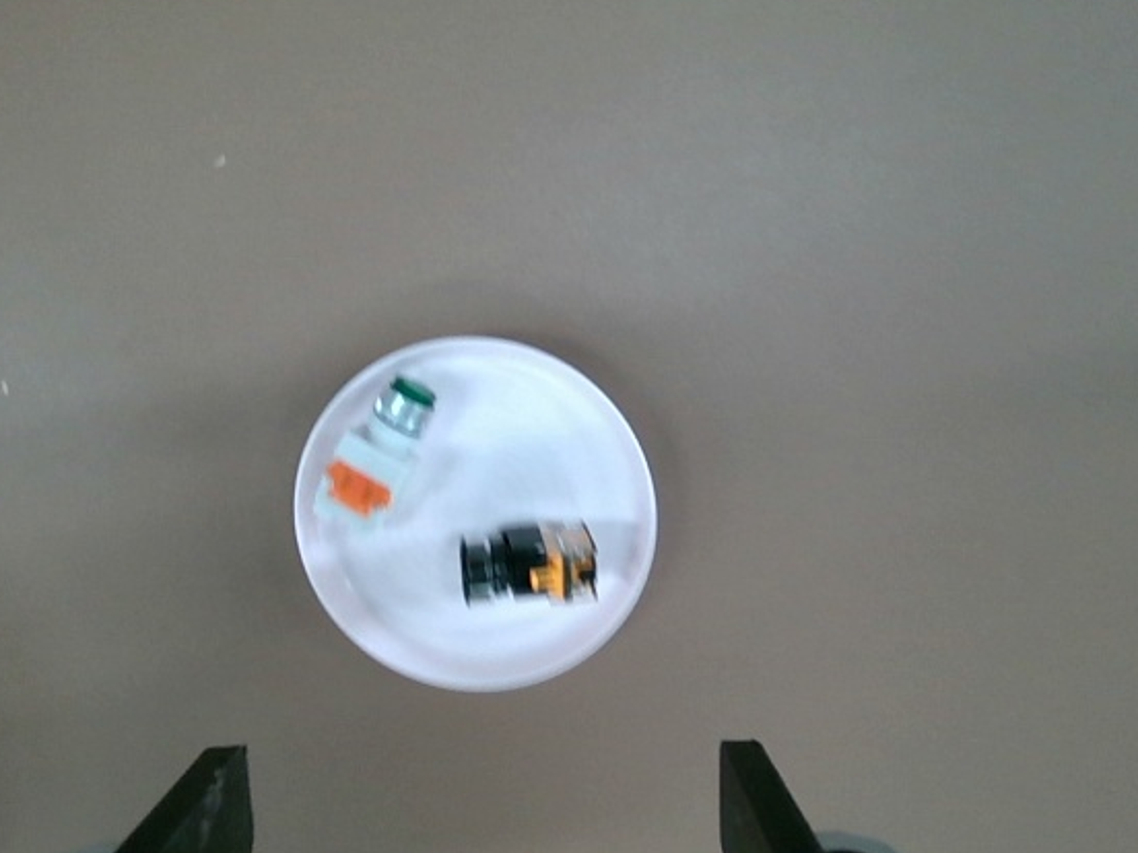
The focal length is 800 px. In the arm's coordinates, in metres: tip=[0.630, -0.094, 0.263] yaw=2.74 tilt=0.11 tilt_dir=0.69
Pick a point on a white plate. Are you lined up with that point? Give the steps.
White plate: pixel (524, 444)
Spot straight below the gripper: (534, 478)
Error right in the picture ≈ -0.005 m
Error up in the picture ≈ 0.019 m
Picture right, in the arm's axes = (cos(yaw), sin(yaw)) = (cos(2.74), sin(2.74)) = (-0.920, 0.391)
Picture up, in the arm's axes = (-sin(yaw), cos(yaw)) = (-0.391, -0.920)
Move = error right × picture right + error up × picture up = -0.005 × (-0.920, 0.391) + 0.019 × (-0.391, -0.920) = (-0.003, -0.019) m
Target = tip + move = (0.630, -0.094) + (-0.003, -0.019) = (0.627, -0.113) m
Length of the move = √((-0.003)² + (-0.019)²) = 0.019 m
Lined up (within 0.02 m)? 0.019 < 0.02, so yes
